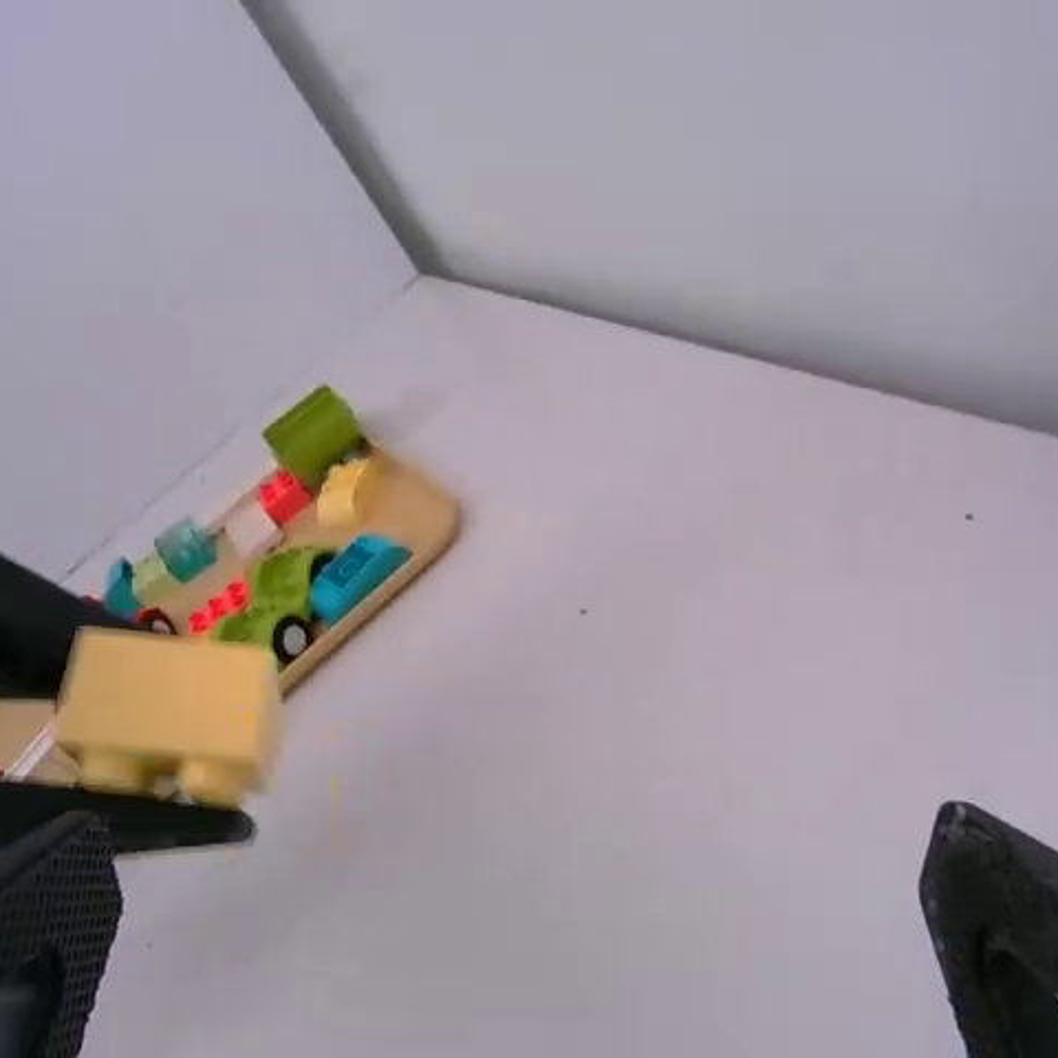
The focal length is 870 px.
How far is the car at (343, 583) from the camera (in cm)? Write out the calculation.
True span ≈ 6.2 cm
Edges: (313, 611), (392, 540)
Apparent span = √((392 - 313)² + (611 - 540)²) = 106 px
Distance = focal length × true span / apparent span = 870 × 6.2 / 106 = 50.9 cm
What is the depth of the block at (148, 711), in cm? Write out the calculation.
True span ≈ 3.5 cm
Edges: (60, 700), (278, 729)
Apparent span = √((278 - 60)² + (729 - 700)²) = 220 px
Distance = focal length × true span / apparent span = 870 × 3.5 / 220 = 13.8 cm
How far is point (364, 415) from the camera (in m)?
0.713
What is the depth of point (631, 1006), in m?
0.288
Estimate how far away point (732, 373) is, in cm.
50.5
